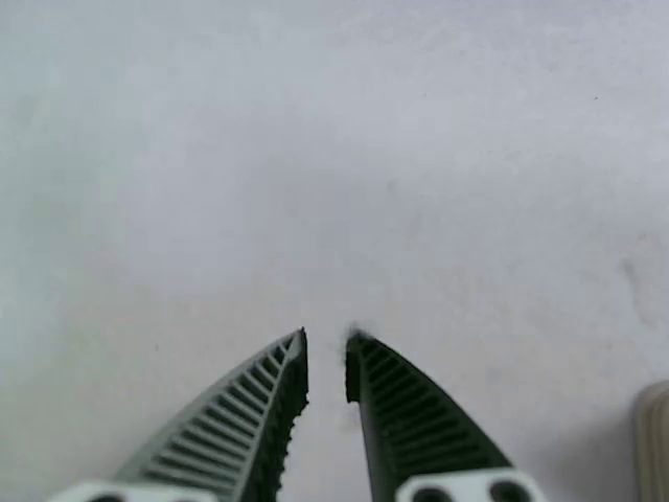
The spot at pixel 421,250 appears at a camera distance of 18 cm.
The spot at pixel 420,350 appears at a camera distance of 17 cm.
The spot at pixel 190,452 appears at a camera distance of 9 cm.
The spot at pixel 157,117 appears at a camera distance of 19 cm.
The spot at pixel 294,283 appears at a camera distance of 17 cm.
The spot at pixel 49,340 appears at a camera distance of 16 cm.
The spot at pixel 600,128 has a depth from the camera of 19 cm.
